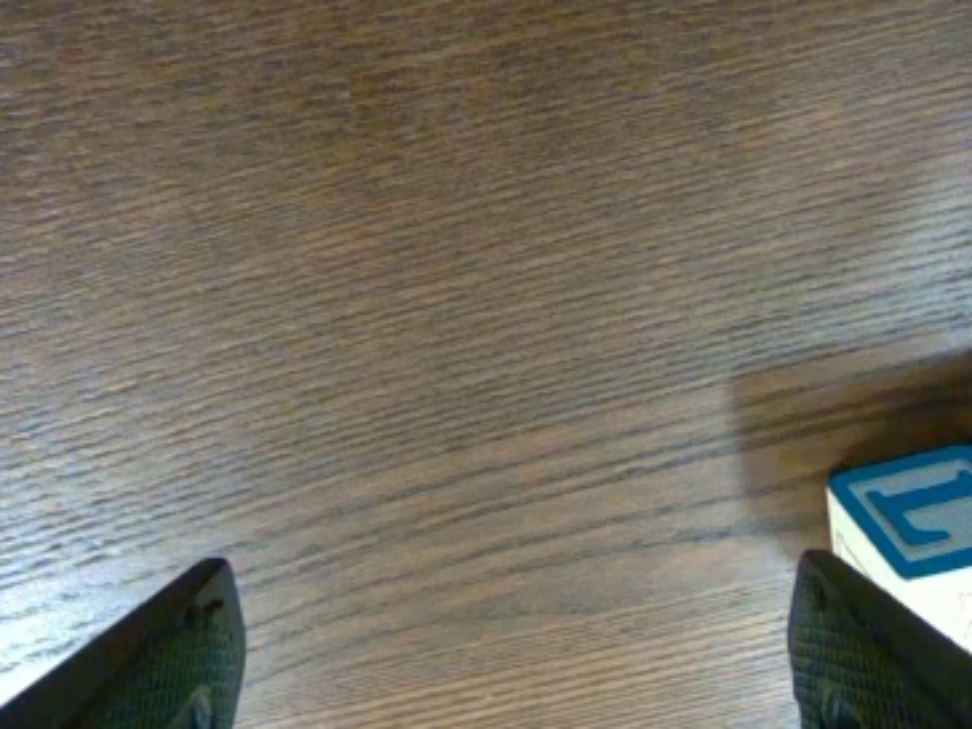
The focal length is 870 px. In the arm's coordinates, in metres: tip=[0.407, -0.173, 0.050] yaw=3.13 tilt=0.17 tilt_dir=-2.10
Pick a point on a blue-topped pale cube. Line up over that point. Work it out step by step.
Blue-topped pale cube: at (951, 530)
Going straight down, the gripper lands at: (490, 387)
Offset right in the image ~ 0.075 m
Offset up in the image ~ -0.018 m
Image right, in the arm's axes = (cos(yaw), sin(yaw)) = (cos(3.13), sin(3.13)) = (-1.000, 0.012)
Image up, in the arm's axes = (-sin(yaw), cos(yaw)) = (-0.012, -1.000)
Move = offset right * image right + offset up * image up = 0.075 * (-1.000, 0.012) + (-0.018) * (-0.012, -1.000) = (-0.075, 0.019) m
Goal = tip + move = (0.407, -0.173) + (-0.075, 0.019) = (0.332, -0.154) m
Distance to move = sqrt((-0.075)**2 + 0.019**2) = 0.077 m
Already lined up (within 0.02 m)? 0.077 >= 0.02, so no
